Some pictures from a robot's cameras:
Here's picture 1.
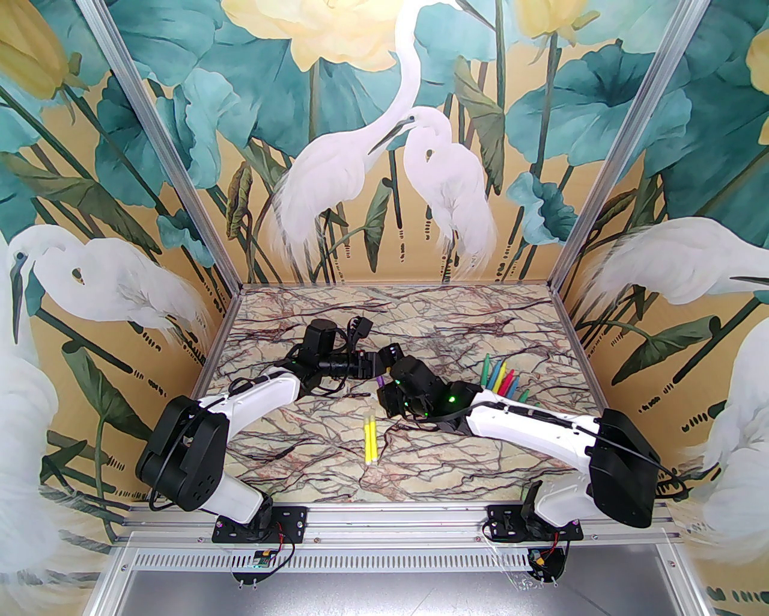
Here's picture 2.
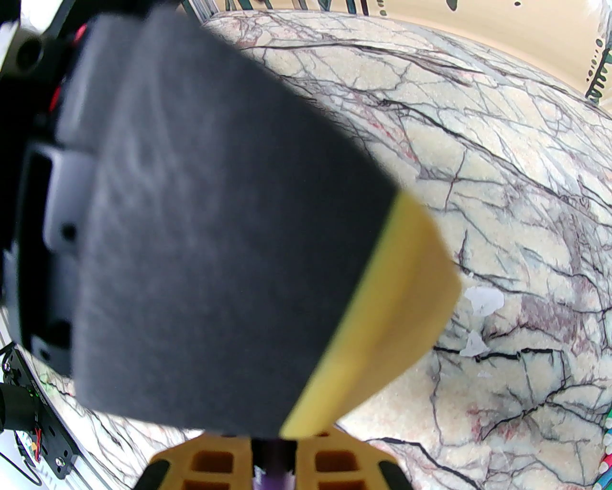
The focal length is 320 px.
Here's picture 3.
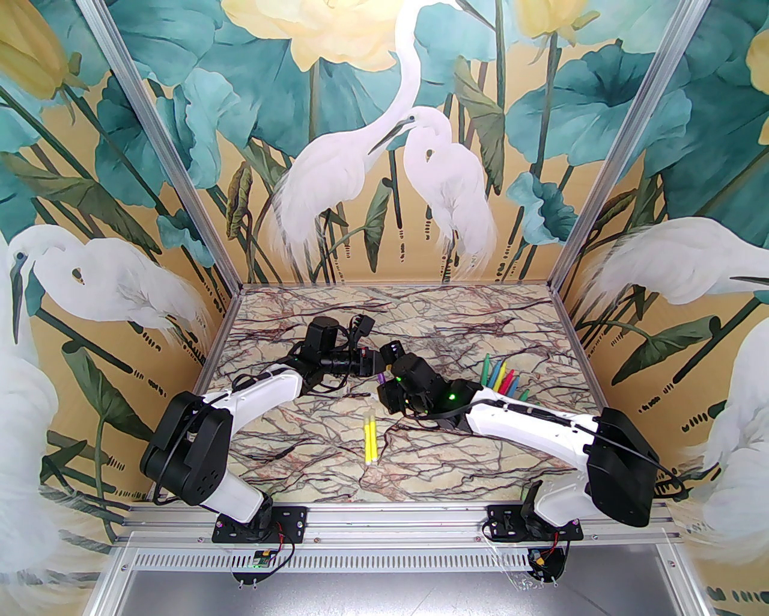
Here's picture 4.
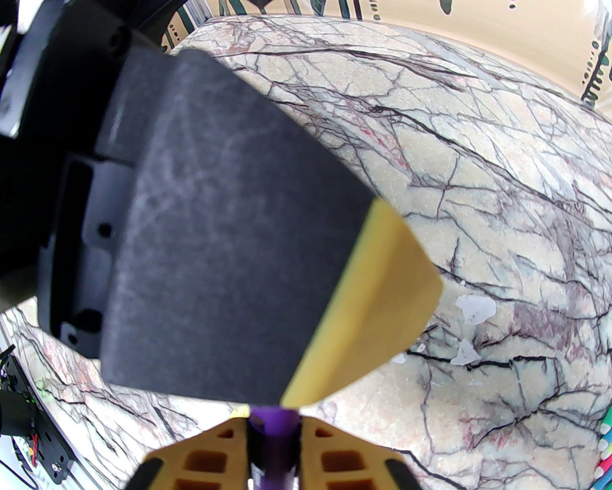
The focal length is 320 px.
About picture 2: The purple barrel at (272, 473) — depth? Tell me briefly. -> About 3.1 inches from the camera.
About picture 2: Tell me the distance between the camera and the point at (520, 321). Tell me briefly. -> Close to 7.4 inches.
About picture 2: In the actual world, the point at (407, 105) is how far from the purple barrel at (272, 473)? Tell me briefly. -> ~13.4 inches
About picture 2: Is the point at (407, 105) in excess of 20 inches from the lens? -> No
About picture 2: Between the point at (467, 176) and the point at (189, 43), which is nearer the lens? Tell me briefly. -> The point at (189, 43) is nearer the lens.
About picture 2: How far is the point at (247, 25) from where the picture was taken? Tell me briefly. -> Looks like 18.2 inches.
